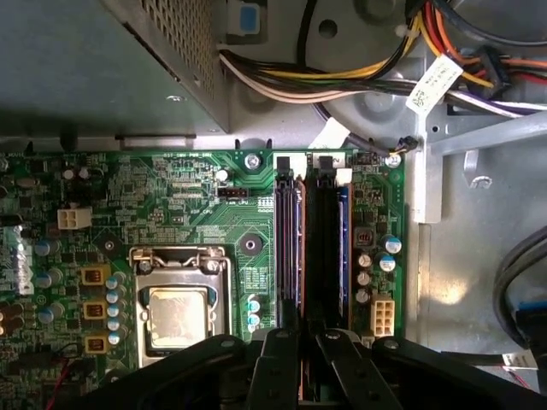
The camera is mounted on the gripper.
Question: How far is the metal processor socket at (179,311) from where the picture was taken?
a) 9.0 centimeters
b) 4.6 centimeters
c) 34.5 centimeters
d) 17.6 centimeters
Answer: d) 17.6 centimeters

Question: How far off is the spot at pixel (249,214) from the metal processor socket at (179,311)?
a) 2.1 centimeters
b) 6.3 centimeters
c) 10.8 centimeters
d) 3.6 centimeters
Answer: b) 6.3 centimeters

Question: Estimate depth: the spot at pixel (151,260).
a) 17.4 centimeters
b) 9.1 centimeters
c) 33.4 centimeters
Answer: a) 17.4 centimeters

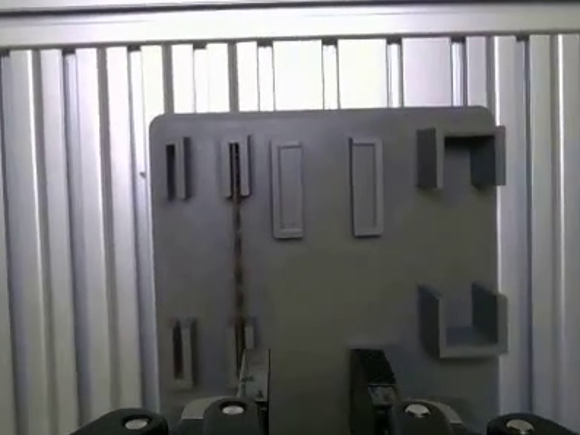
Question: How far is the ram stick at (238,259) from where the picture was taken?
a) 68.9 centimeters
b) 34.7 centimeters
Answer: b) 34.7 centimeters

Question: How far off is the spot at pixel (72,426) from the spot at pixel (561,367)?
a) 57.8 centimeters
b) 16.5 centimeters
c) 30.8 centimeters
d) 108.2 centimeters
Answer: c) 30.8 centimeters

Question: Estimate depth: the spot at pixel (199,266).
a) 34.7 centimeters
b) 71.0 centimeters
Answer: a) 34.7 centimeters

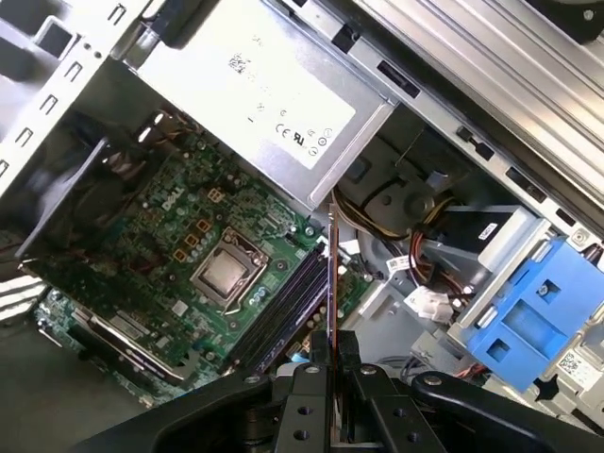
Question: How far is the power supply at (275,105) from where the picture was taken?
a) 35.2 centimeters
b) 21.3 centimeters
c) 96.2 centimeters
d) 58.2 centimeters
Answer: b) 21.3 centimeters

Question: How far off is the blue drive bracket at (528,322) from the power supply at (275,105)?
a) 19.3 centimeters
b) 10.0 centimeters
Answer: a) 19.3 centimeters

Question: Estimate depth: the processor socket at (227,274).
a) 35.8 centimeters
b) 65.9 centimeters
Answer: a) 35.8 centimeters

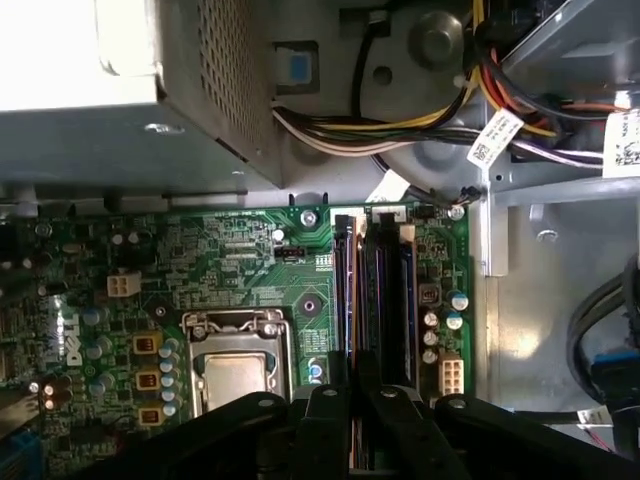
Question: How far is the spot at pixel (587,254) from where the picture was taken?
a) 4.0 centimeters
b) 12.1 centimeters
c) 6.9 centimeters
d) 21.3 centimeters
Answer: d) 21.3 centimeters

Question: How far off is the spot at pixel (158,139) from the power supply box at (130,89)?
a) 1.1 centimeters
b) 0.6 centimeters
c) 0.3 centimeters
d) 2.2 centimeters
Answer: d) 2.2 centimeters

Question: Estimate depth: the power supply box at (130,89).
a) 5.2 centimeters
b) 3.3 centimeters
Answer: a) 5.2 centimeters

